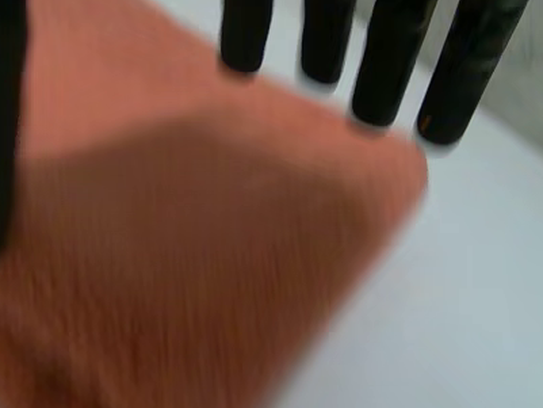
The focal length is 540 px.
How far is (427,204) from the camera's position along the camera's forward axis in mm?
432

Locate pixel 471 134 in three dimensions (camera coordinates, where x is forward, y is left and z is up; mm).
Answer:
(552, -201, 69)

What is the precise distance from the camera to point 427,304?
1.143 ft

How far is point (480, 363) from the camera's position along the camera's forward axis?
33.2 centimetres

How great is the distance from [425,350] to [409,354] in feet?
0.044

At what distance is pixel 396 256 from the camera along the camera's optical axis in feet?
1.220

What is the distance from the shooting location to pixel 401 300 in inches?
13.44

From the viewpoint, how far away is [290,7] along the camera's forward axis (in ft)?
1.954

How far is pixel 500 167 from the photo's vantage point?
0.532 metres

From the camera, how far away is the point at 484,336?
1.151 feet

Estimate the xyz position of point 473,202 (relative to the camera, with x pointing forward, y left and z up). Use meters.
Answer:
(0.464, -0.171, 0.001)

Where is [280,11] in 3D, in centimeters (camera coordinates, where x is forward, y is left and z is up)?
(57.8, -0.9, 20.5)

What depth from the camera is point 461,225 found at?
1.413 ft

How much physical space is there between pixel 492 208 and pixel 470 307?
13.7 cm
